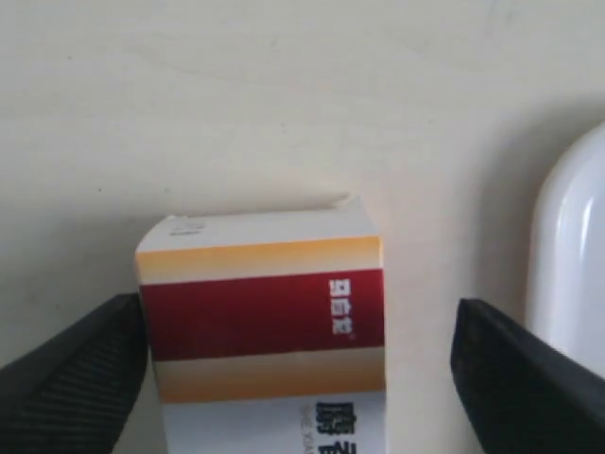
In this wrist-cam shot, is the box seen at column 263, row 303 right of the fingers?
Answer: Nope.
